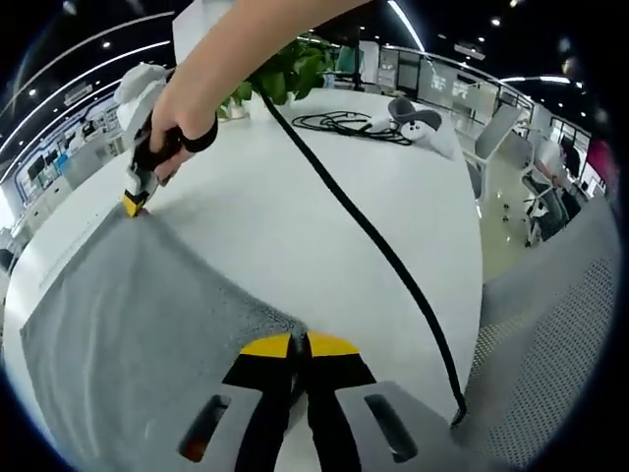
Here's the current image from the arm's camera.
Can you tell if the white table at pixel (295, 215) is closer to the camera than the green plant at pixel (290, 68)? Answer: yes
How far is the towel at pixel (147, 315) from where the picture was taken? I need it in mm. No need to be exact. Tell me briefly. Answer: Looks like 128 mm.
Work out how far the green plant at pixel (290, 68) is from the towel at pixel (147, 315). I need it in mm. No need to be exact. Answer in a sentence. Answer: It's about 557 mm.
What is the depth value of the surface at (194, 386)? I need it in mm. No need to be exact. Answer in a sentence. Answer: It's about 96 mm away.
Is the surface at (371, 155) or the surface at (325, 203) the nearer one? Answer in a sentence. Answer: It looks like the surface at (325, 203) is nearer.
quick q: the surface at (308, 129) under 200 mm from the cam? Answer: no
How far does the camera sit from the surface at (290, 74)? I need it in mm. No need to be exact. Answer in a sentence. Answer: That's 391 mm.
